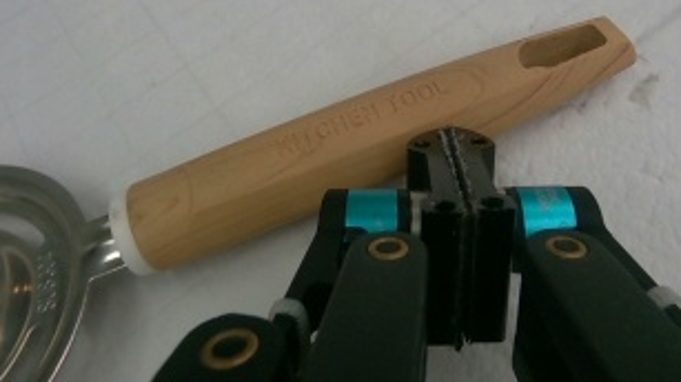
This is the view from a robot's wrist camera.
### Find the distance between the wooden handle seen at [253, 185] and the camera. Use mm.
roughly 104 millimeters

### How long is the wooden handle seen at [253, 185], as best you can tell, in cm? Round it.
roughly 12 centimeters

